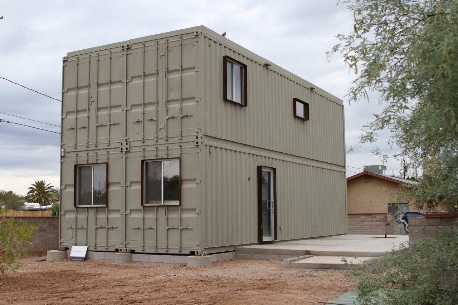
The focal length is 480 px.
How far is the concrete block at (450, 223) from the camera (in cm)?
586.3
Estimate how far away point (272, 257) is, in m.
11.562
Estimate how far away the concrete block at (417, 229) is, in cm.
607.4
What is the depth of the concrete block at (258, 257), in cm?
1173.4
